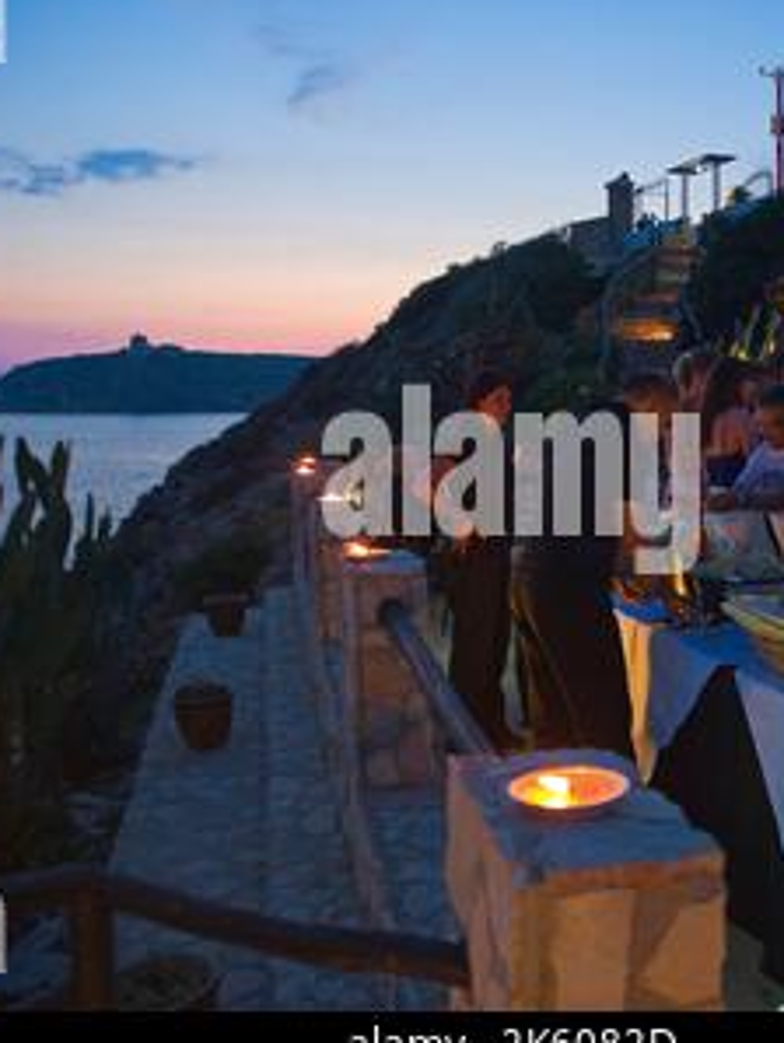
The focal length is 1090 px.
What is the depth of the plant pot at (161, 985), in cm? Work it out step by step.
Edge pixels: (116, 981), (220, 981)
Real size: about 31.1 cm
Size in the image = 220 - 116 = 104 px
Distance = focal length * real size / size in the image = 1090 * 31.1 / 104 = 326.0 cm
